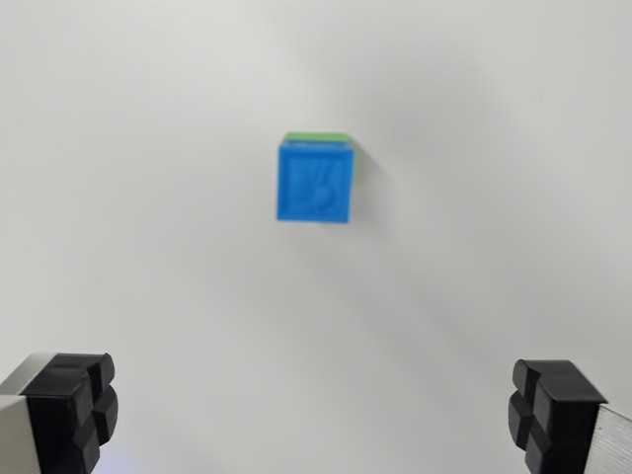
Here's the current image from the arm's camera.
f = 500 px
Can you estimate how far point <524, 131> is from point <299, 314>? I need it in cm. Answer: 27.2 centimetres
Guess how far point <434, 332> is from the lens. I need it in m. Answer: 0.507 metres
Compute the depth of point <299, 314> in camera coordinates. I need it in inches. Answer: 19.7 inches
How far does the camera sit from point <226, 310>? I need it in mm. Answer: 498 millimetres
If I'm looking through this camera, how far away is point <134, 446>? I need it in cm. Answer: 54.2 centimetres
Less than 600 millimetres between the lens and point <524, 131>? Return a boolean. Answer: true
